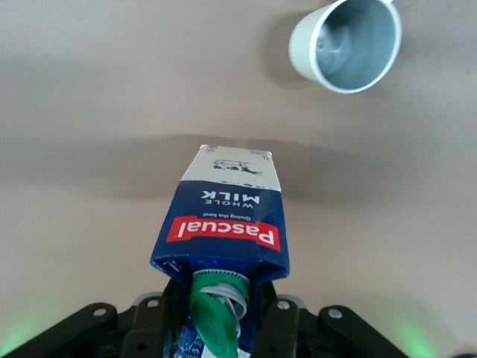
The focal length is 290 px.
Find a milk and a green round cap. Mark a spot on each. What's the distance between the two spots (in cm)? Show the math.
Milk: pixel (223, 227), depth: about 13.9 cm
Green round cap: pixel (216, 317), depth: about 12.2 cm
Difference in the image plane: about 3.5 cm
Depth difference = 13.9 - 12.2 = 1.7 cm
Distance = sqrt(difference in the image plane^2 + depth difference^2) = sqrt(3.5^2 + 1.7^2) = 3.9 cm
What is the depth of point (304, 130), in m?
0.384
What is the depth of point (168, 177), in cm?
39.7
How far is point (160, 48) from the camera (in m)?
0.331
